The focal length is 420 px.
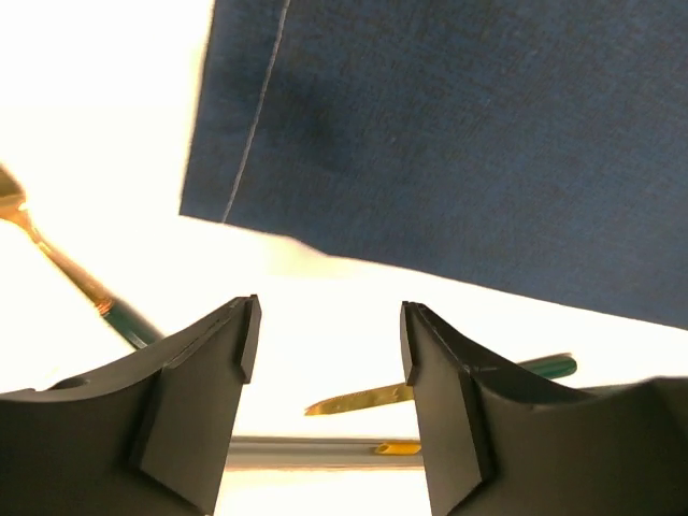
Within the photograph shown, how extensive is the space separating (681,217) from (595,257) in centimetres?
4.5

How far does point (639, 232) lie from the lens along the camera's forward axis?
0.221m

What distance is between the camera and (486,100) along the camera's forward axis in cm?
16.0

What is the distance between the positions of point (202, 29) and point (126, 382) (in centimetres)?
11.0

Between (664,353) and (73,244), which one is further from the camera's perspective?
(664,353)

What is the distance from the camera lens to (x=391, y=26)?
13.7 centimetres

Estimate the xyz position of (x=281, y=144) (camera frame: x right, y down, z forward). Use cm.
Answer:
(-2.4, -4.4, 15.9)

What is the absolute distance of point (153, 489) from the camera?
0.077 m

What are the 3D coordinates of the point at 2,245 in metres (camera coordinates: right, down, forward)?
(-0.142, -0.007, 0.174)

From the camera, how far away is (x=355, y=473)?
372 millimetres

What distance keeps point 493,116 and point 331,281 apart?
0.348 ft

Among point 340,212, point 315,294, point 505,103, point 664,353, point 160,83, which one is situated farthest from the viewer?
point 664,353

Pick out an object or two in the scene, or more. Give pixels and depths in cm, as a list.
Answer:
- mat (462,141): 17.0 cm

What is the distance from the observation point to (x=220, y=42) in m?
0.133

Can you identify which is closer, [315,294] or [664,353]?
[315,294]

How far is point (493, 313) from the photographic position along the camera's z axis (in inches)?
9.99

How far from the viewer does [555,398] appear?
0.215ft

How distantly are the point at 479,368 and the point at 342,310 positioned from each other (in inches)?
5.83
